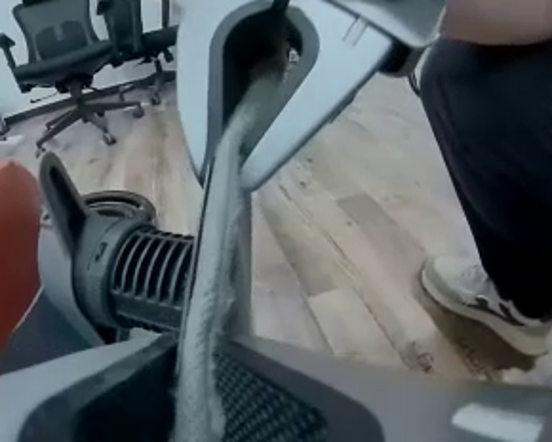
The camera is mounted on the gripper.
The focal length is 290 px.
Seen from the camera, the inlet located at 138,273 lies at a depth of 5 in.
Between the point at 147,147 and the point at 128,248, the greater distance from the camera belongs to the point at 147,147.
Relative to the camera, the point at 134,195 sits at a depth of 29 in.
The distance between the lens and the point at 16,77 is 33 in.
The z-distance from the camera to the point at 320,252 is 26 in.
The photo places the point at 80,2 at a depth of 47 in.
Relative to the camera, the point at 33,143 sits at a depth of 50 in.
